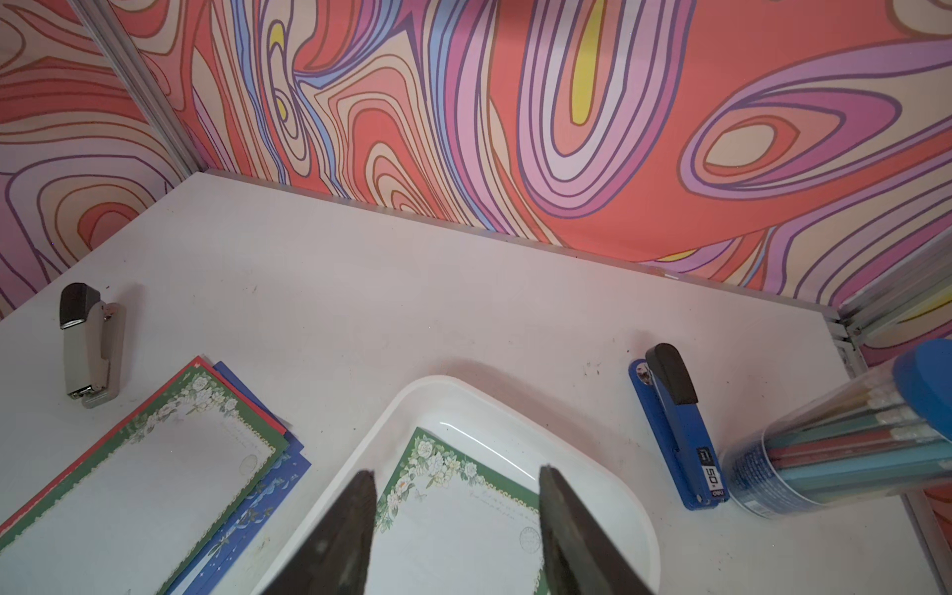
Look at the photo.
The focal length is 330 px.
Distance from the fingertips to the blue stapler: 352 mm.
